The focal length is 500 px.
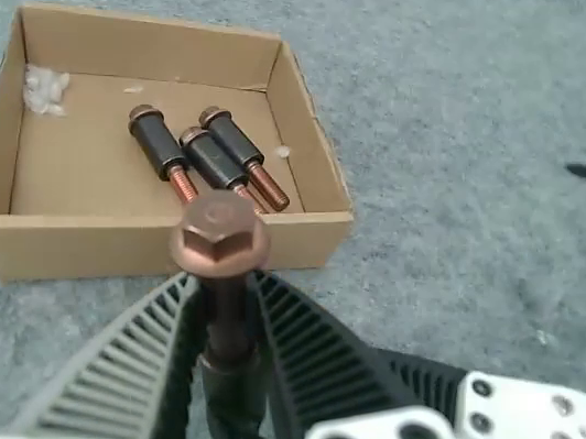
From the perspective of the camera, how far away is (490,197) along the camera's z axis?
352mm

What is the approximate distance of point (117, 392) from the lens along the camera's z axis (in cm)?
8.2

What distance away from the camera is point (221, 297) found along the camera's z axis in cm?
10.9

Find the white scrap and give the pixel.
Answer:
(44, 87)

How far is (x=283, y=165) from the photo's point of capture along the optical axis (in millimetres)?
324

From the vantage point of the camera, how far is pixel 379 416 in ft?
0.247

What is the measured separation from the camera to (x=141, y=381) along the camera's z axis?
85mm

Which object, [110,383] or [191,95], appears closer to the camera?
[110,383]

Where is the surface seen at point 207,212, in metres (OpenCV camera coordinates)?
(-0.018, -0.001, 0.103)

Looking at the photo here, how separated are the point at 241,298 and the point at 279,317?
0.044ft

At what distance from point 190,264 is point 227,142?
19.9 cm

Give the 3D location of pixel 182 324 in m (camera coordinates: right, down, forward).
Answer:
(-0.022, 0.021, 0.100)

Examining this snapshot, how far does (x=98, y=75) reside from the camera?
319mm

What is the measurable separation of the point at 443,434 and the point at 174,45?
0.294m

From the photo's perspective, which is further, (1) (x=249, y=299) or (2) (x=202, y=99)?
(2) (x=202, y=99)

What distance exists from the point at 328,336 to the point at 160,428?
34mm

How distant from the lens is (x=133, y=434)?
0.075 metres
